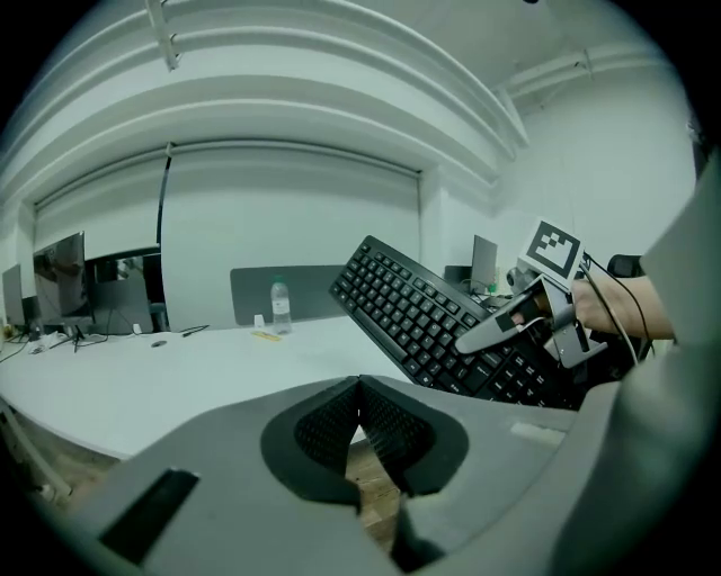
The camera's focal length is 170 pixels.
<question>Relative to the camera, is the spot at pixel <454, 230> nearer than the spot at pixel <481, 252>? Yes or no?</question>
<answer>no</answer>
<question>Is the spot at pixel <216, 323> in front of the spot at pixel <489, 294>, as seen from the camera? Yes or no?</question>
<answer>yes</answer>
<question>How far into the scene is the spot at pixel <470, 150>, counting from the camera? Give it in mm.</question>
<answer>1081 mm</answer>
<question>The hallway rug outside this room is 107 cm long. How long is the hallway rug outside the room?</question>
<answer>The hallway rug is 107 cm long.</answer>
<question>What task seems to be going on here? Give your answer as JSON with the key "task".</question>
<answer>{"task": "holding up a keyboard with a hand-held gripper above the desk"}</answer>
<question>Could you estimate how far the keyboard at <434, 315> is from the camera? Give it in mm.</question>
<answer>215 mm</answer>
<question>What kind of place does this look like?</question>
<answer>It looks like an office or lab room with a long white desk and pale walls.</answer>
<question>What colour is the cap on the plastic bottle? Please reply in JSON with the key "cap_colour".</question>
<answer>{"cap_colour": "green"}</answer>
